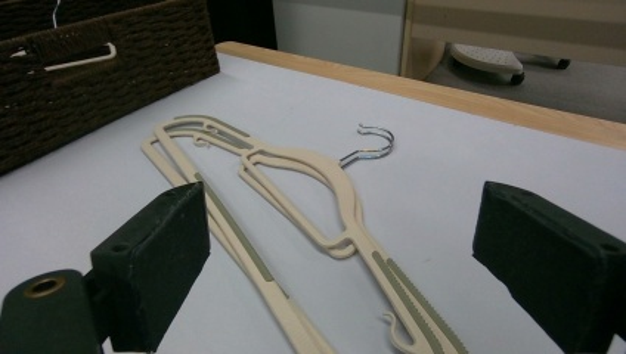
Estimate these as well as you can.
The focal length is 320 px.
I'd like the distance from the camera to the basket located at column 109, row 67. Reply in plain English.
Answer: From where the picture was taken, the basket located at column 109, row 67 is about 40.1 centimetres away.
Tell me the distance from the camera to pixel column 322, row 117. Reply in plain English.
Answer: By my estimate, pixel column 322, row 117 is 40.0 centimetres from the camera.
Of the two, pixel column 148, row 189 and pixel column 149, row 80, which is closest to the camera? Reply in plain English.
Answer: Checking pixel column 148, row 189 against pixel column 149, row 80, the one with less depth is pixel column 148, row 189.
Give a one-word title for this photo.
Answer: Hanger
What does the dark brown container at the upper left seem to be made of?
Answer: It seems to be made of a woven material, such as wicker.
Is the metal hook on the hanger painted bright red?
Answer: No, the hook is a shiny silver color.
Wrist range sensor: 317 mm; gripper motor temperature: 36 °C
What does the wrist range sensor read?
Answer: The wrist range sensor reads 317 mm.
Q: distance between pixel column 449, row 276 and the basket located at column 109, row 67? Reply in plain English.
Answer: The vector from pixel column 449, row 276 to the basket located at column 109, row 67 has a length of 44.5 centimetres.
